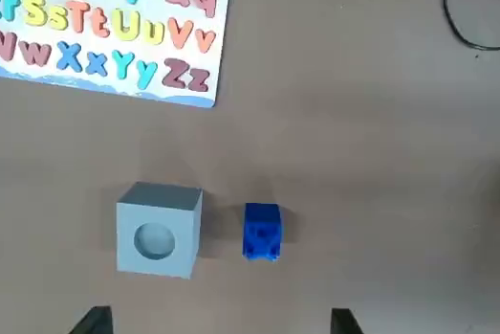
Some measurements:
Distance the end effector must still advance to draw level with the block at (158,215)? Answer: approximately 0.275 m
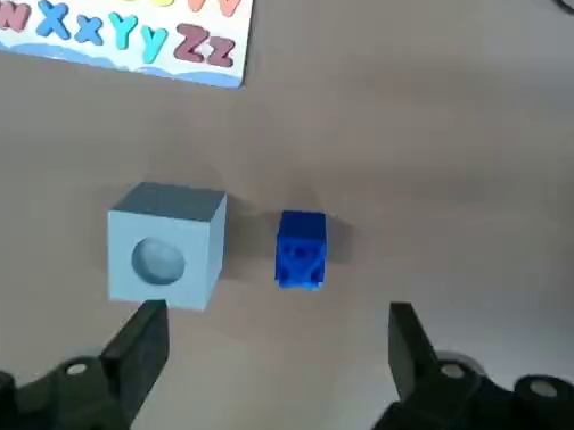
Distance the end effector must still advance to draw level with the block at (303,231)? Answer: approximately 0.260 m
